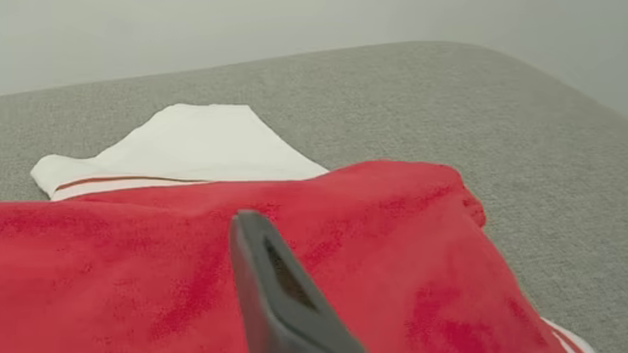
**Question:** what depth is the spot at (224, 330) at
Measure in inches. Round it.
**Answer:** 8 inches

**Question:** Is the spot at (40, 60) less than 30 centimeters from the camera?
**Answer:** Nope

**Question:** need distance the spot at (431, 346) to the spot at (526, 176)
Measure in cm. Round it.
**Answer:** 17 centimeters

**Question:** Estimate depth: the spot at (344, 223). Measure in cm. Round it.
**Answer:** 24 centimeters

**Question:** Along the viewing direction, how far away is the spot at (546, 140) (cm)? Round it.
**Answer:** 40 centimeters

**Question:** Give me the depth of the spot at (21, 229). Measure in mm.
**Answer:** 223 millimeters

